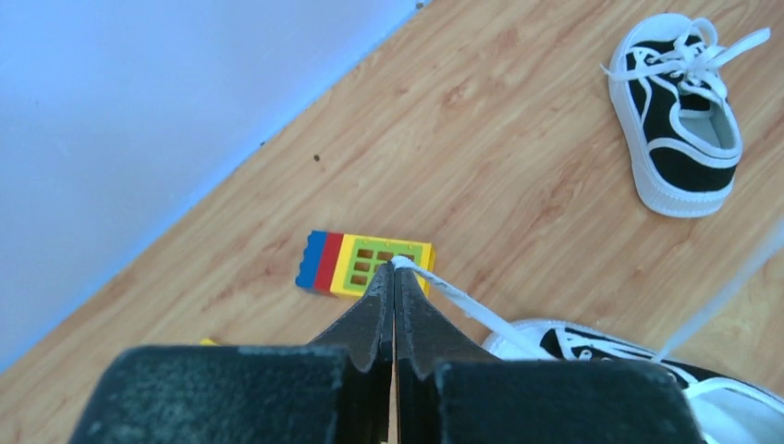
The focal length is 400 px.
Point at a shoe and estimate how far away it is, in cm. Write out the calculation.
Pixel: (667, 88)
Edge pixels: (610, 97), (738, 127)
Apparent size = √((738 - 610)² + (127 - 97)²) = 131 px
Actual size ≈ 13.3 cm
Depth = focal length · actual size / apparent size = 400 · 13.3 / 131 = 40.6 cm
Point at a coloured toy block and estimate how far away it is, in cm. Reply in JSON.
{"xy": [344, 258], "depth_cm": 42.0}
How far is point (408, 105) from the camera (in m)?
0.524
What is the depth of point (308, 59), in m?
0.527
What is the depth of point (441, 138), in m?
0.494
